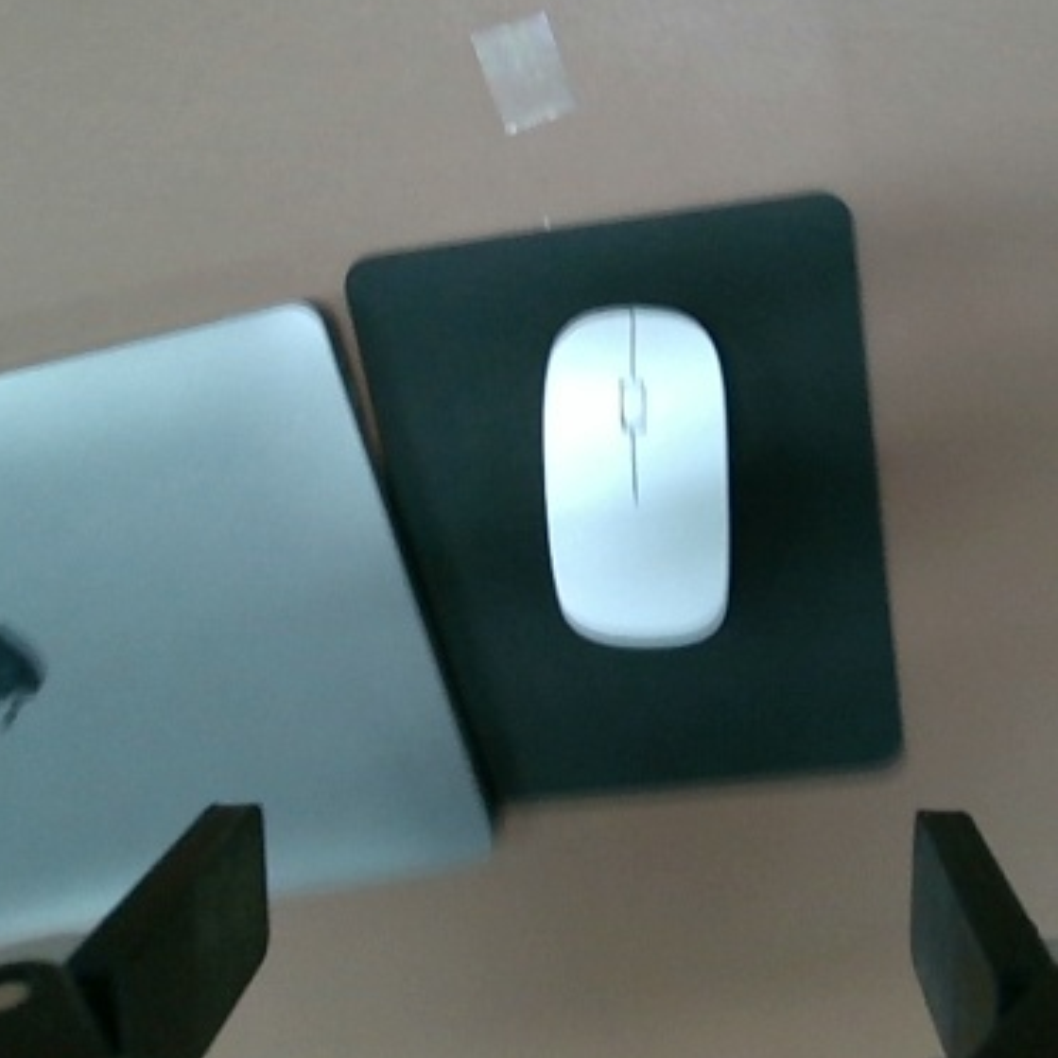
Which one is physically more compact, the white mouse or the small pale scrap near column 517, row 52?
the small pale scrap
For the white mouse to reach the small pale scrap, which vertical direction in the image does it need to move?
up
